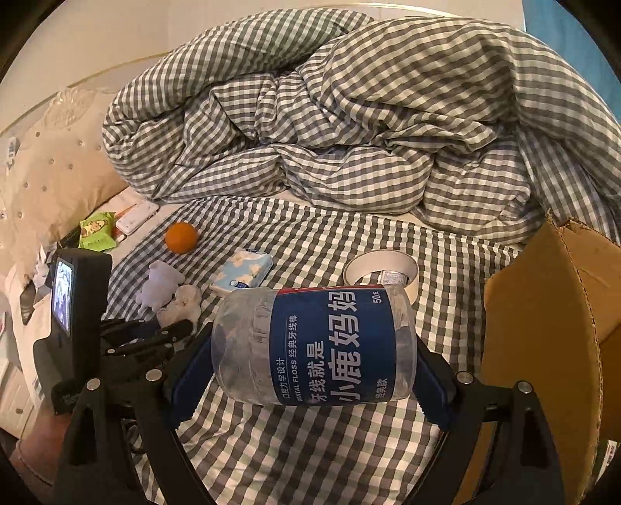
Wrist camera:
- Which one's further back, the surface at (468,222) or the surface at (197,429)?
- The surface at (468,222).
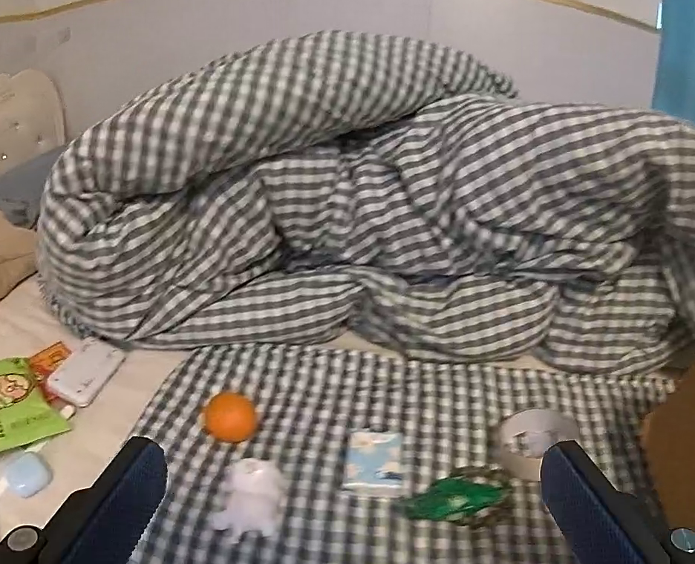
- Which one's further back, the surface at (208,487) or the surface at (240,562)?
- The surface at (208,487).
